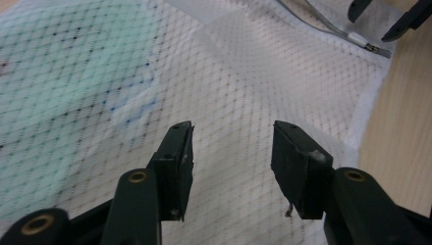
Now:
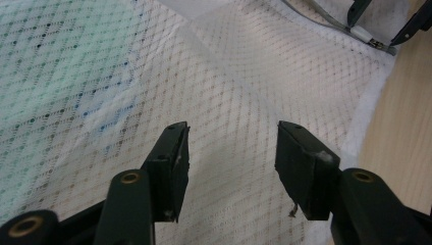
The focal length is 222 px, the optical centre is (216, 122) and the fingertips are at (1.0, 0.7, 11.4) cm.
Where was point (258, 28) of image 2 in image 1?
[264, 34]
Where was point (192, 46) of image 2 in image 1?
[207, 48]
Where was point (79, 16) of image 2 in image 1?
[106, 21]
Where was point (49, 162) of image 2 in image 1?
[81, 152]
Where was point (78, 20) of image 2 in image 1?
[105, 25]
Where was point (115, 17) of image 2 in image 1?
[137, 22]
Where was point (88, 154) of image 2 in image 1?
[115, 145]
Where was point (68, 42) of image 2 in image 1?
[96, 44]
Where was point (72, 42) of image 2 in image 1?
[100, 44]
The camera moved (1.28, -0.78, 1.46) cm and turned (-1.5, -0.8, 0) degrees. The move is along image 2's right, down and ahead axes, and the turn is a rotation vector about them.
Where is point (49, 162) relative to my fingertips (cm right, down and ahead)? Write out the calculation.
In image 1: (81, 152)
Lens distortion: small
Without the rotation = (81, 152) rotated by (1.5, 0.8, 0) degrees = (86, 146)
Parallax in x = 86 - 49 = 37 px
Pixels from centre = 86 - 216 = -130 px
Depth = (focal length * move right - pixels from centre * move ahead) / parallax = (222 * 1.28 - (-130) * 1.46) / 37 = (284.16 - (-189.8)) / 37 = 473.96 / 37 = 12.8 cm
Right of the camera = (x - centre x) * depth / focal length = (49 - 216) * 12.8 / 222 = -9.6 cm
Down from the camera = (y - centre y) * depth / focal length = (162 - 122) * 12.8 / 222 = 2.3 cm
From the fingertips = (right, down, depth) - fingertips = (-9.6, 2.3, 12.8) - (1.0, 0.7, 11.4) = (-10.6, 1.6, 1.4) cm
If I closed now, would that point be between the fingertips? no
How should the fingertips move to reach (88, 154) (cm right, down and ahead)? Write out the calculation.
In image 1: (115, 145)
Lens distortion: small
Without the rotation = (115, 145) rotated by (1.5, 0.8, 0) degrees = (119, 139)
Parallax in x = 119 - 88 = 31 px
Pixels from centre = 119 - 216 = -97 px
Depth = (focal length * move right - pixels from centre * move ahead) / parallax = (222 * 1.28 - (-97) * 1.46) / 31 = (284.16 - (-141.62)) / 31 = 425.78 / 31 = 13.7 cm
Right of the camera = (x - centre x) * depth / focal length = (88 - 216) * 13.7 / 222 = -7.9 cm
Down from the camera = (y - centre y) * depth / focal length = (154 - 122) * 13.7 / 222 = 2.0 cm
From the fingertips = (right, down, depth) - fingertips = (-7.9, 2.0, 13.7) - (1.0, 0.7, 11.4) = (-8.9, 1.3, 2.3) cm
If I closed now, would that point be between the fingertips? no
